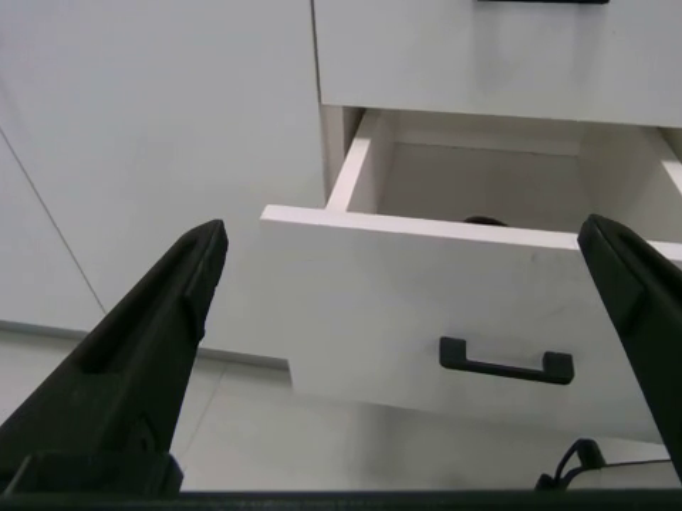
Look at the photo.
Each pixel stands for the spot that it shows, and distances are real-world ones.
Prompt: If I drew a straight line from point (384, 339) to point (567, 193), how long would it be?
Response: About 38.2cm

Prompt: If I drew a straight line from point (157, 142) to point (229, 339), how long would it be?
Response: About 32.4cm

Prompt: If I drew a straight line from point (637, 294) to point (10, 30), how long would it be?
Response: About 58.5cm

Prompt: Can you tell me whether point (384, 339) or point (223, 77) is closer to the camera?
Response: Point (384, 339)

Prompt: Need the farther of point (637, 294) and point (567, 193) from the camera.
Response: Point (567, 193)

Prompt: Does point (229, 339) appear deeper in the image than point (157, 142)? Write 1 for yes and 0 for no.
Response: 1

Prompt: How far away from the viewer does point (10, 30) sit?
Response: About 47.9cm

